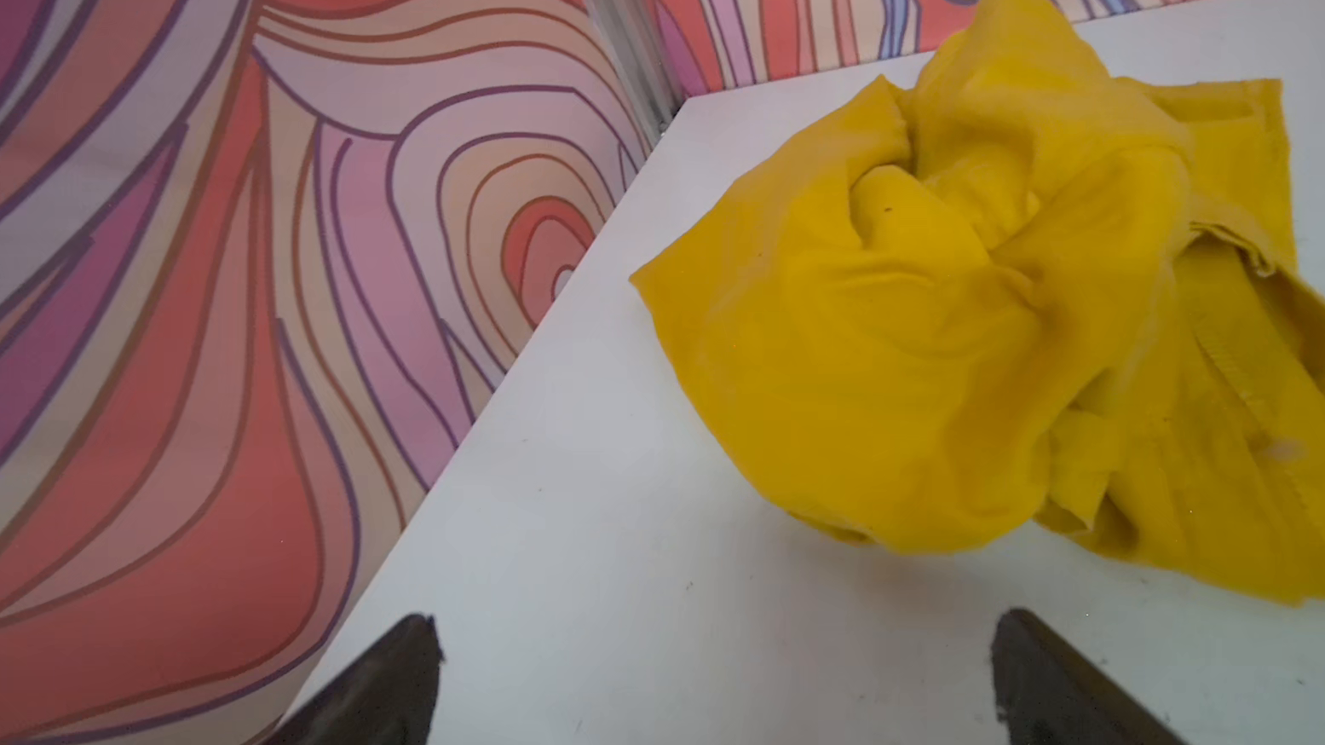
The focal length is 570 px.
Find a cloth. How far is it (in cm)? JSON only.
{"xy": [997, 334], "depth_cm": 14.4}
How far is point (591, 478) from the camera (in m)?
0.261
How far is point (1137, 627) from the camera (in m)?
0.158
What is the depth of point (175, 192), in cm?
25.8
